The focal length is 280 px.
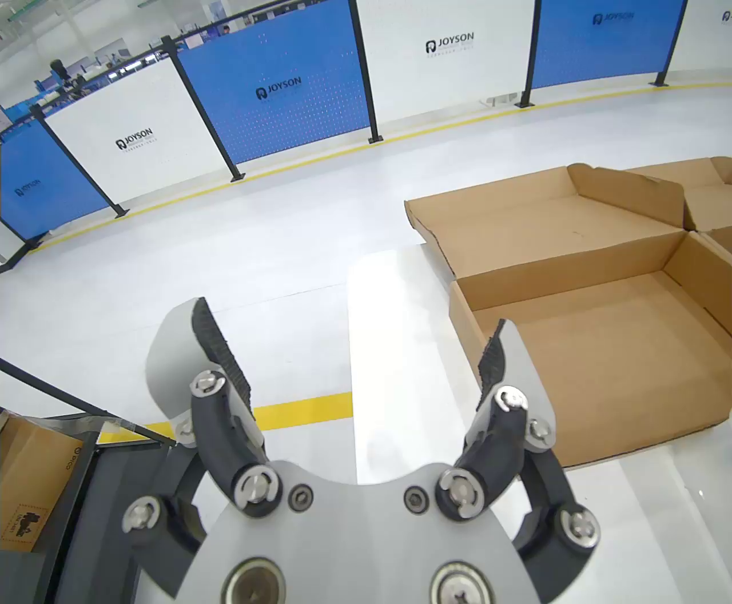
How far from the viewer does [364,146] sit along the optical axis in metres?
2.65

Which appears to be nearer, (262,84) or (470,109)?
(262,84)

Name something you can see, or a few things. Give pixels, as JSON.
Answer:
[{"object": "cardboard box", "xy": [35, 458]}]

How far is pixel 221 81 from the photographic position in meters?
2.16

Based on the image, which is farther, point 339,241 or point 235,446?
point 339,241

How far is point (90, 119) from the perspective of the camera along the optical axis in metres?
2.11

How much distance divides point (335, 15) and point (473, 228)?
2.57 m

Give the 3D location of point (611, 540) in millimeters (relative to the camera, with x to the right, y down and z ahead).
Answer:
(211, 191, 198)

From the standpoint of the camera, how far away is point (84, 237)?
2.54m

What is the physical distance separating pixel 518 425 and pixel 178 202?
3230mm

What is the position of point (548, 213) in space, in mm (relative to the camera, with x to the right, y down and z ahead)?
(315, -155, 433)

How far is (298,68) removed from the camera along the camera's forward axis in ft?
7.10

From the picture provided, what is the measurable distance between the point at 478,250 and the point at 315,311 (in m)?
1.04

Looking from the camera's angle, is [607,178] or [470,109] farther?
[470,109]

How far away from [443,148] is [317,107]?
3.928ft

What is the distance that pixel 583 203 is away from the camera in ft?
1.45

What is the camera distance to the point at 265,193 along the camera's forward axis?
232.8cm

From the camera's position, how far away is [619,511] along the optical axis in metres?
0.21
